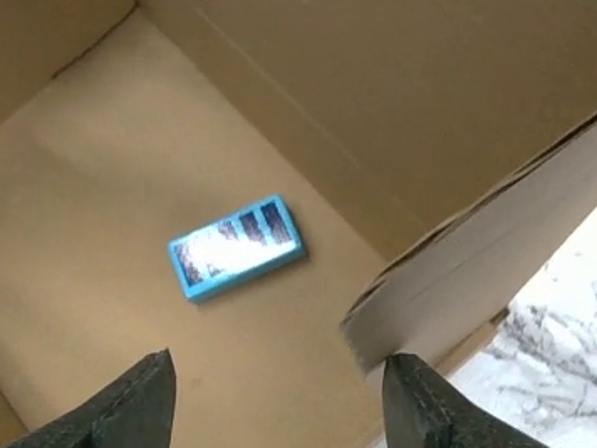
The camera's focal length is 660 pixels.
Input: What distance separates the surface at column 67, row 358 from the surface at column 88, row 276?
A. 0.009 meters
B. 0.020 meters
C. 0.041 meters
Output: C. 0.041 meters
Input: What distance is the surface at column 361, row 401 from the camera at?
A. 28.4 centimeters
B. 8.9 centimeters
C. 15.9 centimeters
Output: A. 28.4 centimeters
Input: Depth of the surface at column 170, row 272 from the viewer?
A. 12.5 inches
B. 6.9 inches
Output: A. 12.5 inches
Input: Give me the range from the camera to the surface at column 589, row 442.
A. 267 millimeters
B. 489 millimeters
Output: A. 267 millimeters
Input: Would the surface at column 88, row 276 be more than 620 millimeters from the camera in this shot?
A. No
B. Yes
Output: A. No
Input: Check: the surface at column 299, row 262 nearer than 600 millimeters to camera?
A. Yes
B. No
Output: A. Yes
